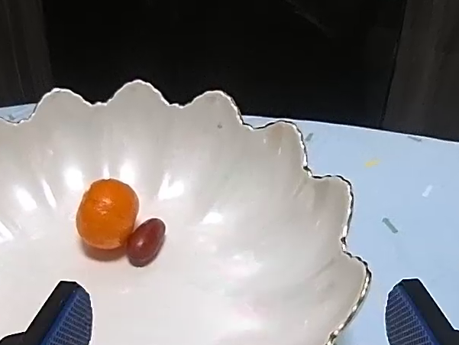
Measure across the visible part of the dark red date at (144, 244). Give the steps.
Actual size ≈ 3.4 cm
Endpoints: (131, 264), (160, 220)
Size in pixels = sqrt((160 - 131)^2 + (264 - 220)^2) = 53 px
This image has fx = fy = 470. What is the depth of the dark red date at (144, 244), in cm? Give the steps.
Distance from the camera = focal length * actual size / size in pixels = 470 * 3.4 / 53 = 30.2 cm
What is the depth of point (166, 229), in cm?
31.7
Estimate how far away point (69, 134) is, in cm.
33.5
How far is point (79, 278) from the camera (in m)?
0.277
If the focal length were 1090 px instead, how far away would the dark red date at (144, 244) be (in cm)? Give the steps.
Distance from the camera = focal length * actual size / size in pixels = 1090 * 3.4 / 53 = 69.9 cm
